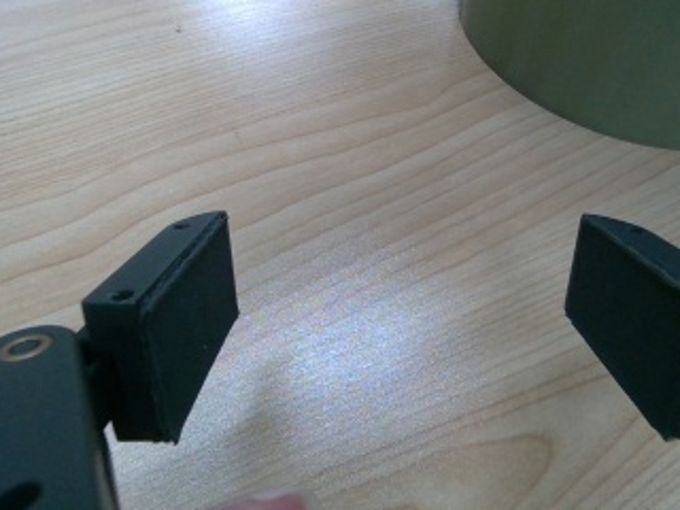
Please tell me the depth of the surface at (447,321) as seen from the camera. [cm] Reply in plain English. From the viewpoint of this photo, the surface at (447,321) is 13.5 cm away.
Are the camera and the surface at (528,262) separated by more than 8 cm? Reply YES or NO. YES.
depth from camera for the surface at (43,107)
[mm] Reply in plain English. Seen from the camera, the surface at (43,107) lies at a depth of 184 mm.
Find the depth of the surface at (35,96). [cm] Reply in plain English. From the viewpoint of this photo, the surface at (35,96) is 18.8 cm away.
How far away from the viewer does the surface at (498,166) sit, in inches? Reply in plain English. The range from the camera to the surface at (498,166) is 6.5 in.
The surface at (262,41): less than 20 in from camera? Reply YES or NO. YES.
